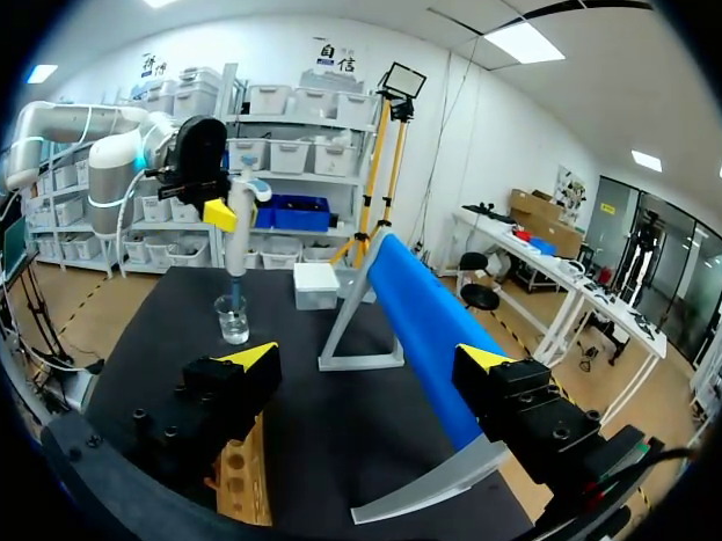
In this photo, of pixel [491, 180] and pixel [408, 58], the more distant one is pixel [491, 180].
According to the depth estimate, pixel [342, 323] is 39 cm from the camera.
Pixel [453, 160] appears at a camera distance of 238 cm.
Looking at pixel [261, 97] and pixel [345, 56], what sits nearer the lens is pixel [261, 97].
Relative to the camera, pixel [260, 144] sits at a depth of 141 cm.
